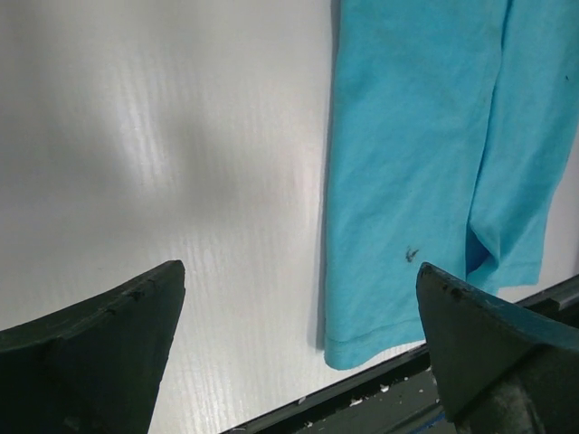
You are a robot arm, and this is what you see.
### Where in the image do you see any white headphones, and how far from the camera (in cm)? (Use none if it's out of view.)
none

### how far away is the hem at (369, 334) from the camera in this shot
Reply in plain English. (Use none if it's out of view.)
I'd say 25.4 centimetres.

